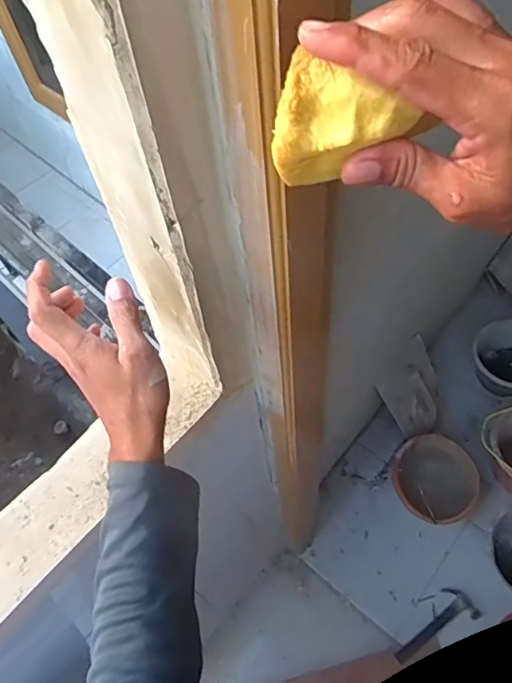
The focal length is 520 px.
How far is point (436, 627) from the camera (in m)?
1.346
